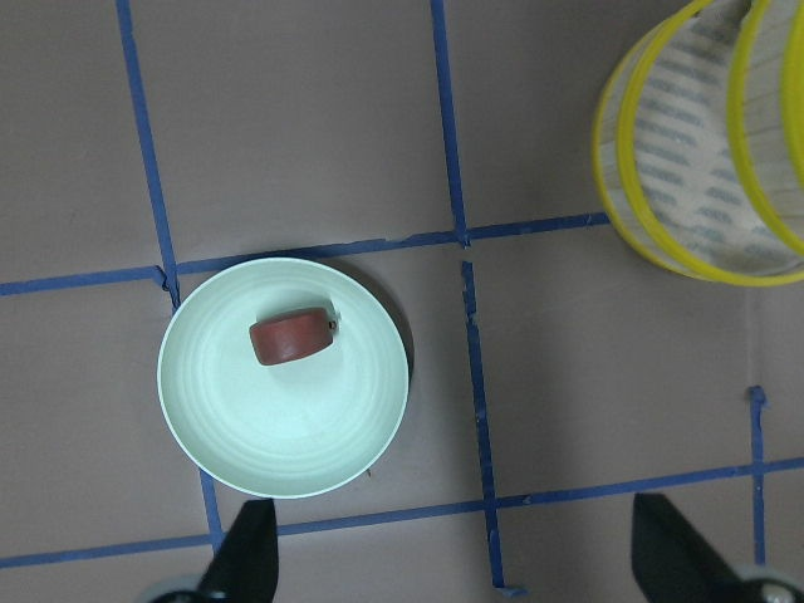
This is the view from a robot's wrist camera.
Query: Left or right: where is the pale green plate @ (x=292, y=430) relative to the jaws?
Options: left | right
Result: left
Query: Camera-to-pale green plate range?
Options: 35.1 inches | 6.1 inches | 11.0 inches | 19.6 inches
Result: 19.6 inches
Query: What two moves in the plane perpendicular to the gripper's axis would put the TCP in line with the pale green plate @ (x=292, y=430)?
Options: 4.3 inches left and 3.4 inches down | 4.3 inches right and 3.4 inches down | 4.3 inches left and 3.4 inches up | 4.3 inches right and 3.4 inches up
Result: 4.3 inches left and 3.4 inches down
